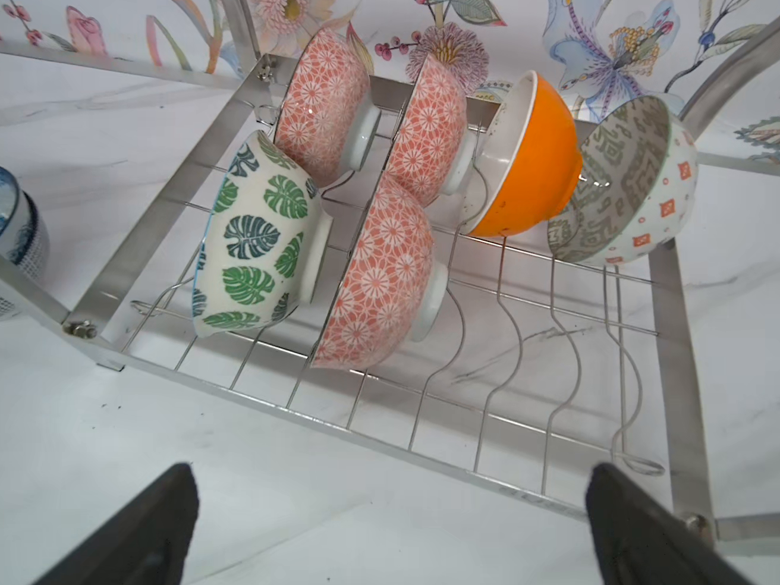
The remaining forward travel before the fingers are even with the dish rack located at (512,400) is 15 cm.
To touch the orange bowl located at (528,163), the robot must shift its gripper 8 cm right, 3 cm up and 18 cm forward.
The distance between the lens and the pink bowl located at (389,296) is 19 cm.
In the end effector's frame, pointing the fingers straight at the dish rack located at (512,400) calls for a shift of 9 cm right and 12 cm down.
